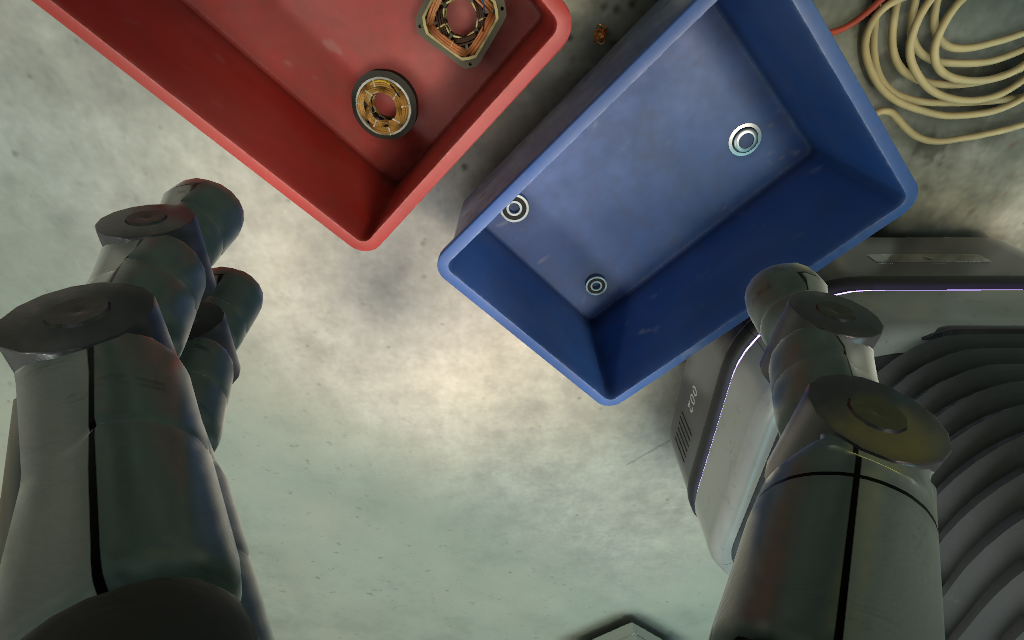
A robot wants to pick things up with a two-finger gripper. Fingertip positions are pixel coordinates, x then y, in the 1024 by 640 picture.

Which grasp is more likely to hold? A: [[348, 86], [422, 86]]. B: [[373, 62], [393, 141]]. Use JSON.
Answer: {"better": "A", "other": "blocked"}

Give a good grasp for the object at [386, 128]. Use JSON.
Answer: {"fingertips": [[358, 72], [420, 123]]}

